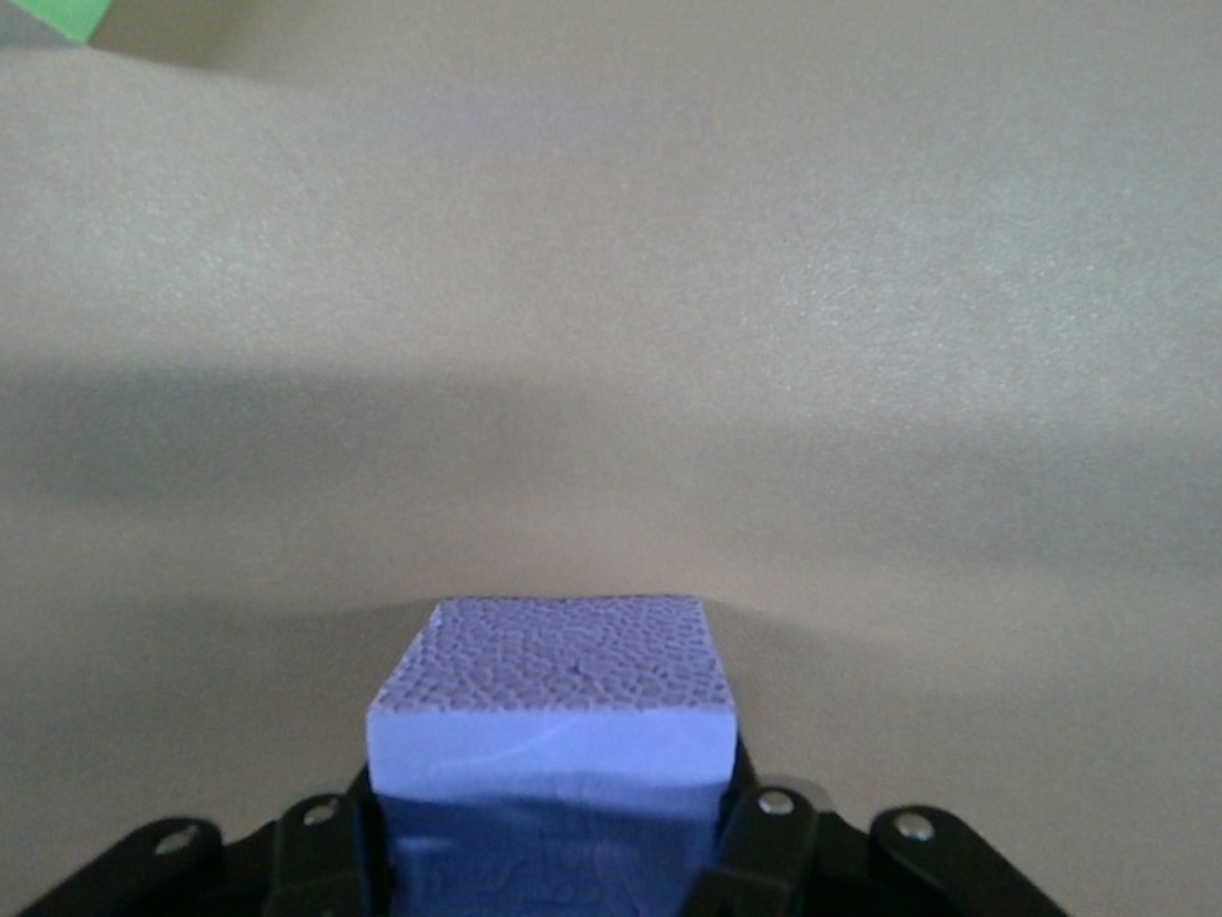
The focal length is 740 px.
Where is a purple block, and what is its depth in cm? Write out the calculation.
Pixel: (554, 736)
Opposite edges: (369, 756), (734, 756)
Size in pixels = 734 − 369 = 365 px
Actual size ≈ 5.6 cm
Depth = focal length × actual size ÷ size in pixels = 740 × 5.6 ÷ 365 = 11.4 cm
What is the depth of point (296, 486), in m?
0.169
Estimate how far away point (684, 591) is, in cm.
17.2
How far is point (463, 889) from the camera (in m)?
0.114
